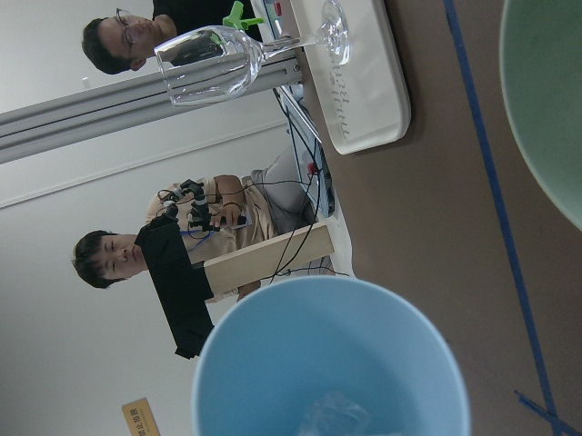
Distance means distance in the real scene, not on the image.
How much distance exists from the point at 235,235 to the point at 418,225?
128.8 cm

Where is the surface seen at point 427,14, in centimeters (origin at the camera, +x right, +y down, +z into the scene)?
(9.8, -14.8, 30.4)

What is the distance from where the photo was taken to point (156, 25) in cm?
150.3

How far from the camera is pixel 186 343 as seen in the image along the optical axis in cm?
124.4

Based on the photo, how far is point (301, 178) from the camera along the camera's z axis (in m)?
1.261

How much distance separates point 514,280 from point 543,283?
0.029 m

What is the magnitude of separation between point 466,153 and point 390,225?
0.202m

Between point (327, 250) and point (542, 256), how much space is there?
1.029 m

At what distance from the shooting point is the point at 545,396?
319mm

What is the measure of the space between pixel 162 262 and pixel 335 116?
828mm

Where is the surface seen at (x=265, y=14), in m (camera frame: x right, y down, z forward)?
(-0.073, -0.568, 1.166)

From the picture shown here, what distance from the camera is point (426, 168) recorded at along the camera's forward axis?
14.89 inches

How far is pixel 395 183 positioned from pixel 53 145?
0.469 meters

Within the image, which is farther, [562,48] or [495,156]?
[495,156]

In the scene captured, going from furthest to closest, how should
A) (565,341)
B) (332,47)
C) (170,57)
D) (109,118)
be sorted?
(109,118)
(332,47)
(170,57)
(565,341)

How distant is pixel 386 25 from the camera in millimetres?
351

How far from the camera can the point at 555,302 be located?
27.4 cm

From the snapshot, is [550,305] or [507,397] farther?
[507,397]

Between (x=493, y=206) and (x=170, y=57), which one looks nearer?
(x=493, y=206)

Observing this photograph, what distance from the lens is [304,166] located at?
117.1 cm

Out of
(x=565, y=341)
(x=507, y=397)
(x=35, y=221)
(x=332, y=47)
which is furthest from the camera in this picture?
(x=35, y=221)

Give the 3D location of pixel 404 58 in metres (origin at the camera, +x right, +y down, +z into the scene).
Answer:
(0.094, -0.135, 0.353)

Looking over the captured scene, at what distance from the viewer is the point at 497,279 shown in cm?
32.9
